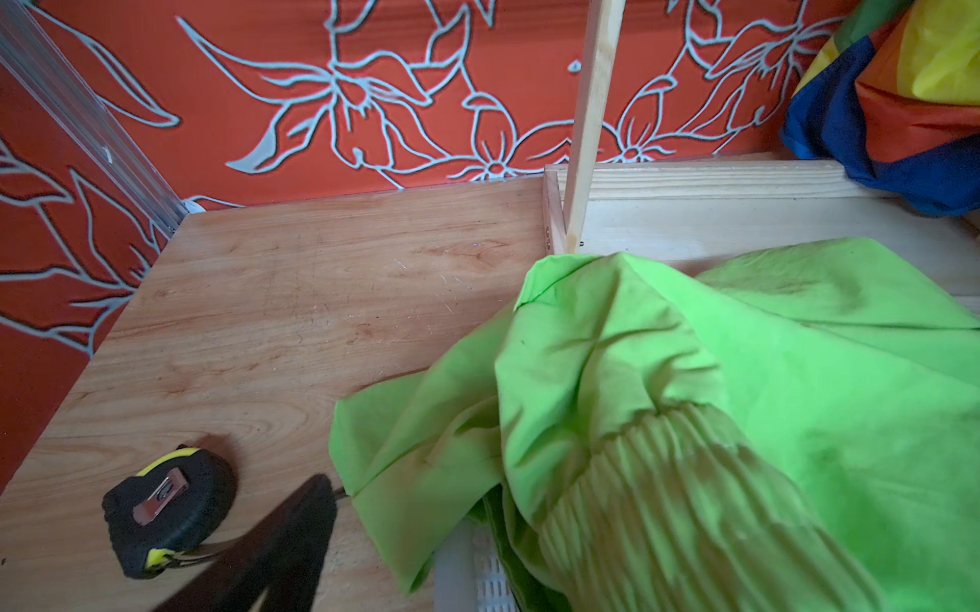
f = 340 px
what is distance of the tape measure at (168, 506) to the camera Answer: 25 cm
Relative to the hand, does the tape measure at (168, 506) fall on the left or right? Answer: Left
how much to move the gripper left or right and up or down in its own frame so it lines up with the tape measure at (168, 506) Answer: 23 cm to the left, 15 cm down
